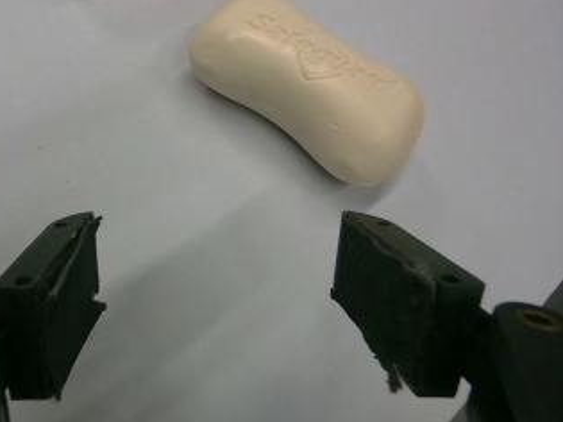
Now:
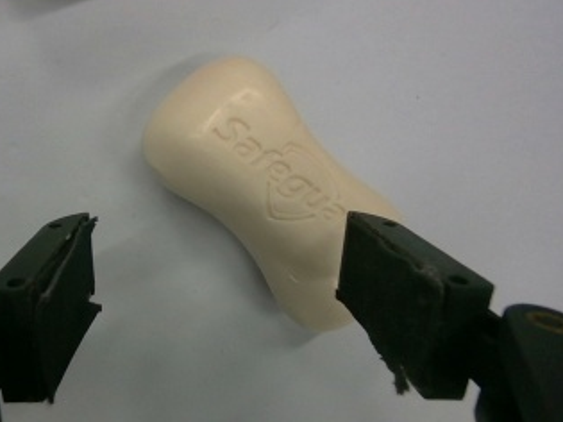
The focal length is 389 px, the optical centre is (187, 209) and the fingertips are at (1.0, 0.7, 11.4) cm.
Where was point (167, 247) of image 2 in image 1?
[220, 145]
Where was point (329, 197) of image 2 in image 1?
[349, 62]
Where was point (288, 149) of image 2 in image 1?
[308, 32]
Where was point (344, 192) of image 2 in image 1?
[360, 59]
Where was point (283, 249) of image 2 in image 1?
[321, 106]
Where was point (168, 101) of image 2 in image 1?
[206, 18]
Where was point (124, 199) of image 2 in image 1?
[177, 111]
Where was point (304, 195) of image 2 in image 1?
[329, 61]
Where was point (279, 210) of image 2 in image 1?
[311, 72]
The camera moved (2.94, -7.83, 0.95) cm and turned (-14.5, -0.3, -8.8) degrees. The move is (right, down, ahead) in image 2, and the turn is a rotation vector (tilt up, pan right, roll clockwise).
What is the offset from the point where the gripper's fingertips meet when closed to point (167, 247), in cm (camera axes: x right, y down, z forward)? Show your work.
Same point in image 1: (220, 145)
Lens distortion: small
With the camera's turn undone = (220, 145) rotated by (14.5, 0.3, 8.8) degrees = (243, 44)
Shift in y = 44 − 247 = -203 px
Pixels from centre = 44 − 209 = -165 px
Depth = (focal length × move down − pixels from centre × move ahead) ÷ shift = (389 × (-7.83) − (-165) × 0.95) ÷ (-203) = (-3045.87 − (-156.75)) ÷ (-203) = -2889.12 ÷ (-203) = 14.2 cm
Right of the camera = (x − centre x) × depth ÷ focal length = (167 − 187) × 14.2 ÷ 389 = -0.7 cm
Down from the camera = (y − centre y) × depth ÷ focal length = (247 − 209) × 14.2 ÷ 389 = 1.4 cm
From the fingertips = (right, down, depth) − fingertips = (-0.7, 1.4, 14.2) − (1.0, 0.7, 11.4) = (-1.7, 0.7, 2.8) cm
Between the fingers? no
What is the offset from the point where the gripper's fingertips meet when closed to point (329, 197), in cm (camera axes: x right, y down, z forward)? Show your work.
Same point in image 1: (349, 62)
Lens distortion: small
With the camera's turn undone = (349, 62) rotated by (14.5, 0.3, 8.8) degrees = (405, -33)
Shift in y = -33 − 197 = -230 px
Pixels from centre = -33 − 209 = -242 px
Depth = (focal length × move down − pixels from centre × move ahead) ÷ shift = (389 × (-7.83) − (-242) × 0.95) ÷ (-230) = (-3045.87 − (-229.9)) ÷ (-230) = -2815.97 ÷ (-230) = 12.2 cm
Right of the camera = (x − centre x) × depth ÷ focal length = (329 − 187) × 12.2 ÷ 389 = 4.5 cm
Down from the camera = (y − centre y) × depth ÷ focal length = (197 − 209) × 12.2 ÷ 389 = -0.4 cm
From the fingertips = (right, down, depth) − fingertips = (4.5, -0.4, 12.2) − (1.0, 0.7, 11.4) = (3.5, -1.1, 0.8) cm
Between the fingers? maybe
